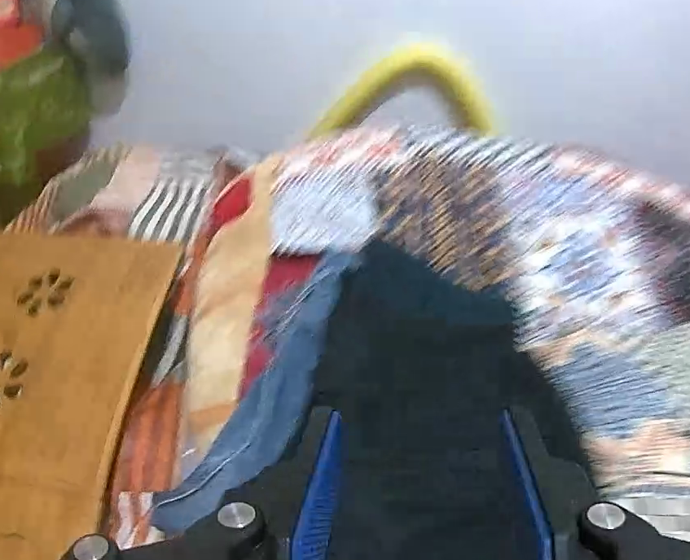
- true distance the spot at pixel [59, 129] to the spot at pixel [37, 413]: 1074 millimetres
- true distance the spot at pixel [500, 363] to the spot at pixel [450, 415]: 80 millimetres
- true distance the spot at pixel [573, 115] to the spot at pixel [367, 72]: 634 millimetres
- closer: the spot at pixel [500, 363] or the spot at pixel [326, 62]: the spot at pixel [500, 363]
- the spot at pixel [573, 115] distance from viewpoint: 1356 millimetres
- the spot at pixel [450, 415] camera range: 400 millimetres
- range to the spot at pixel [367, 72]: 1324 millimetres
